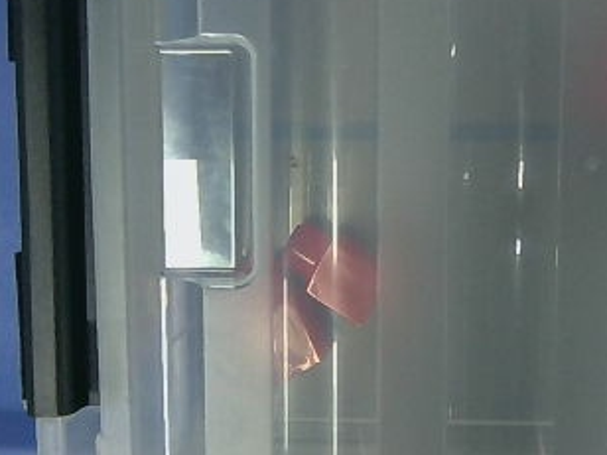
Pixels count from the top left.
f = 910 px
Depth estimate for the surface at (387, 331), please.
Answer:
Looks like 26.1 cm.
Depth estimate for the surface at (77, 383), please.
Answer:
Looks like 32.7 cm.
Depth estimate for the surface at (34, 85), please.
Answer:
Looks like 31.0 cm.
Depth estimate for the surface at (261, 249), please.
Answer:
Looks like 26.3 cm.
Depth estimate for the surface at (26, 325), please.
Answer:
Looks like 32.4 cm.
